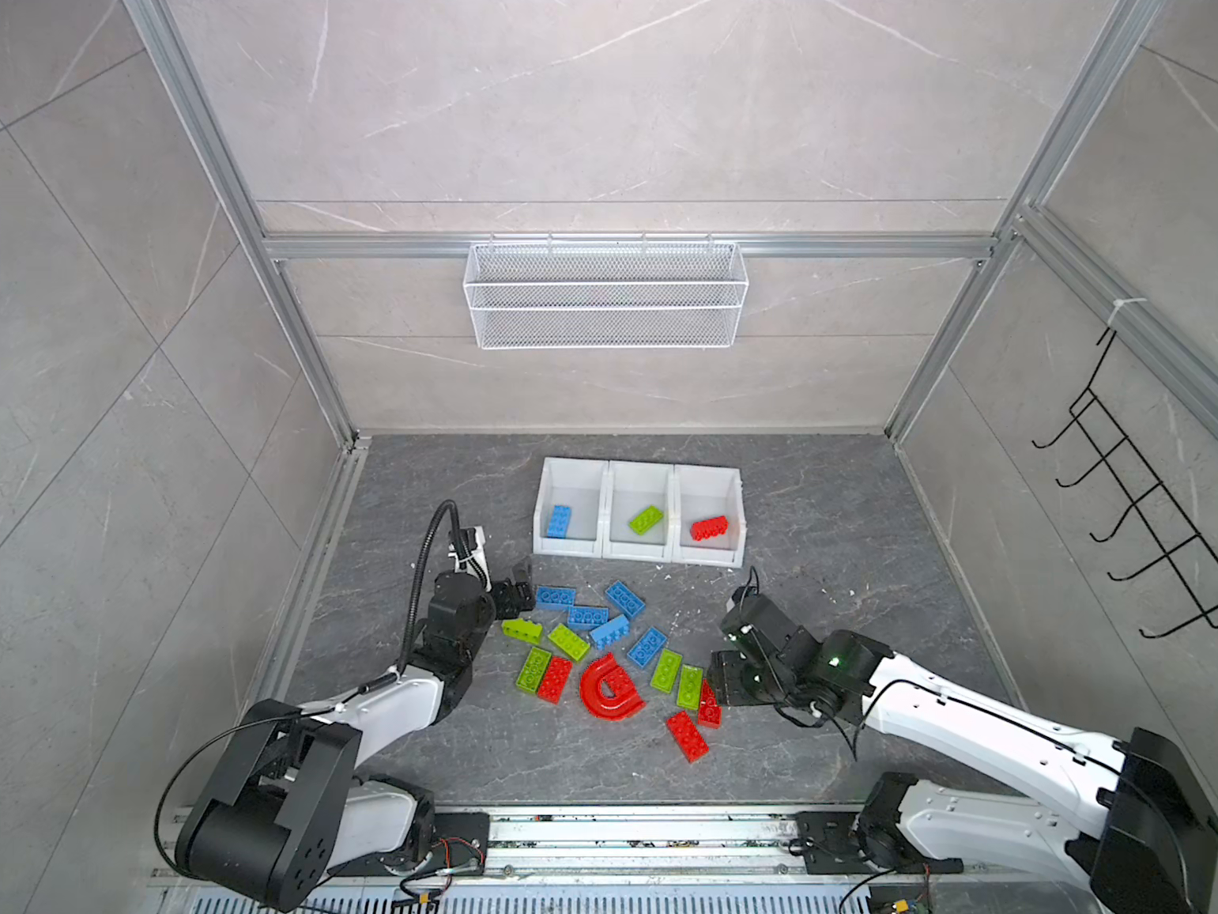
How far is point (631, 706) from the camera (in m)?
0.863
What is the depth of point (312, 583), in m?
1.026
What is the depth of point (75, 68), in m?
0.618
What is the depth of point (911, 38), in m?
0.744
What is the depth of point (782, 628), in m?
0.624
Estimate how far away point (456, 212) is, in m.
0.903
